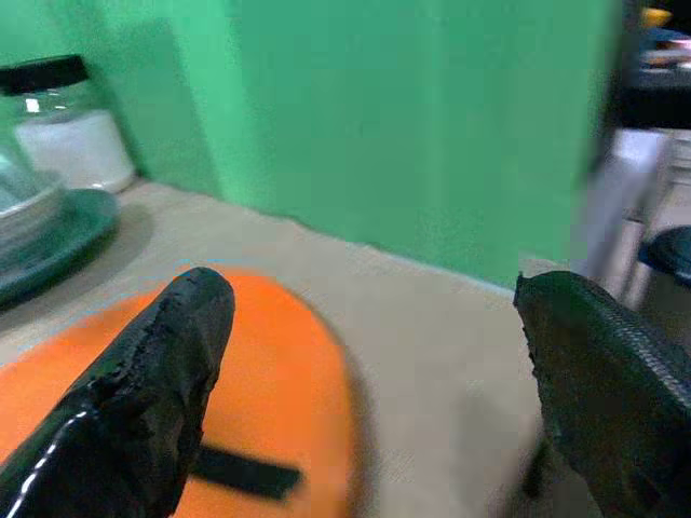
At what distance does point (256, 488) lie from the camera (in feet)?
0.627

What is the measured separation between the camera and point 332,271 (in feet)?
1.094

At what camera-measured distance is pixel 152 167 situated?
53.7cm

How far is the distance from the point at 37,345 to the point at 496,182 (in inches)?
12.75

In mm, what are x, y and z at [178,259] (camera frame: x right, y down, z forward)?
(-145, 5, 382)

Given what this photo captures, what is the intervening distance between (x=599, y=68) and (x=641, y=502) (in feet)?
0.613

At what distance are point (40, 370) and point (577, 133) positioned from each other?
1.100ft

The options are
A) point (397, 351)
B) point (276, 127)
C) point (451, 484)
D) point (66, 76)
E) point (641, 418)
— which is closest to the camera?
point (641, 418)

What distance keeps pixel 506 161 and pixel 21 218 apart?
0.374m

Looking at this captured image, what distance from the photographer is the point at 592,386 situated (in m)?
0.073

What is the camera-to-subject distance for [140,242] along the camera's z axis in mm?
420

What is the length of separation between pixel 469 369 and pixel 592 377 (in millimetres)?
175

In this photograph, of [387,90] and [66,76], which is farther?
[66,76]

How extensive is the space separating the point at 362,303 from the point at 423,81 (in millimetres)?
144

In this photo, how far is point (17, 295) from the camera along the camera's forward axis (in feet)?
1.172

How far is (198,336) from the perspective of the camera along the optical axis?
8.1cm

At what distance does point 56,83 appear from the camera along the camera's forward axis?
49.2cm

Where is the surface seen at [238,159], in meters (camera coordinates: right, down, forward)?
(-0.099, -0.087, 0.407)

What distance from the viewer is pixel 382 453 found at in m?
0.203

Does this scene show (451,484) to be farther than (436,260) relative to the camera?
No

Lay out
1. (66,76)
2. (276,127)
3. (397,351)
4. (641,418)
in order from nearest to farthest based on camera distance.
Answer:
(641,418)
(397,351)
(276,127)
(66,76)

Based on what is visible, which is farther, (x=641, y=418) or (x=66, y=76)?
(x=66, y=76)

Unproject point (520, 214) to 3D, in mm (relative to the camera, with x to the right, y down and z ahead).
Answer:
(100, -22, 251)
